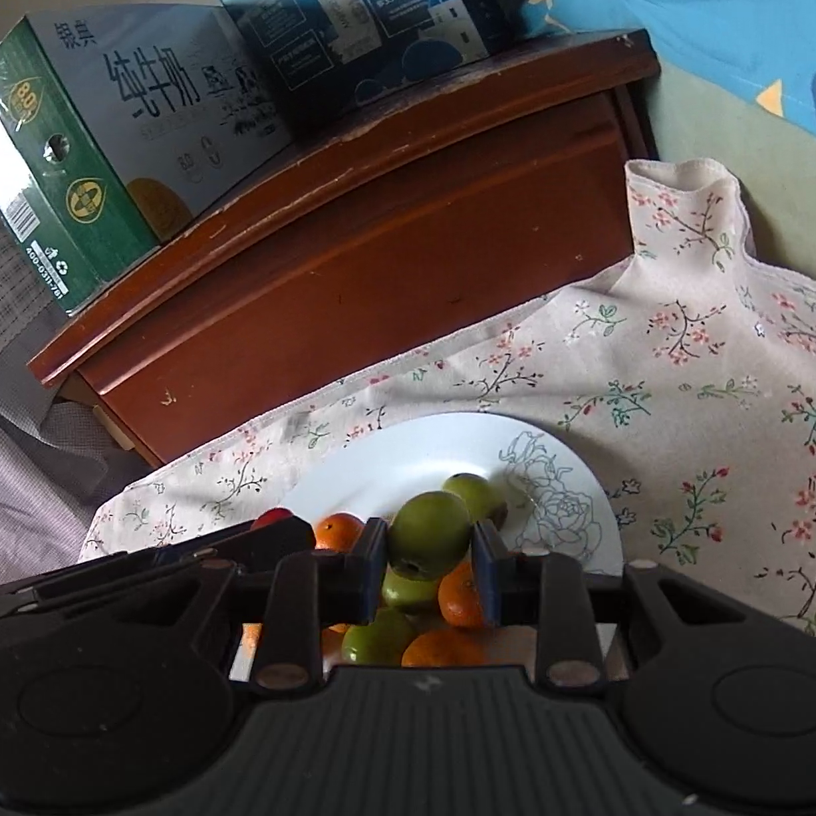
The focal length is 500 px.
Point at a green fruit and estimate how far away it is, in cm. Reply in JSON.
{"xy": [431, 526], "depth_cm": 13.5}
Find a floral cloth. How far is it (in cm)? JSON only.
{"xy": [771, 430], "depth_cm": 19.2}
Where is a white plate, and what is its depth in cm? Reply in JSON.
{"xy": [557, 505], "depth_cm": 21.2}
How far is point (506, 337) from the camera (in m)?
0.330
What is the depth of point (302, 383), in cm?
35.2
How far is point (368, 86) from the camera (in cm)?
40.9
